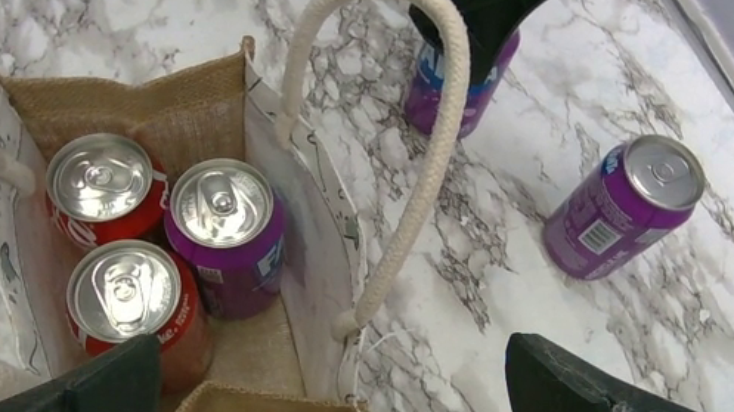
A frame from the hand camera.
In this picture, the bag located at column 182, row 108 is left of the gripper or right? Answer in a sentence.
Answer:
To line up with the bag located at column 182, row 108, the gripper must shift left.
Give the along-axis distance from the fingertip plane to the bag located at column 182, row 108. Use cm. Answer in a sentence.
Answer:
In the gripper's forward direction, the gap from the tips to the bag located at column 182, row 108 measures 18.9 cm.
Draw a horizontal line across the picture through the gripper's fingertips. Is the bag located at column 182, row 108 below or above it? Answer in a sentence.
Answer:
The bag located at column 182, row 108 appears above the gripper's fingertips in the picture.
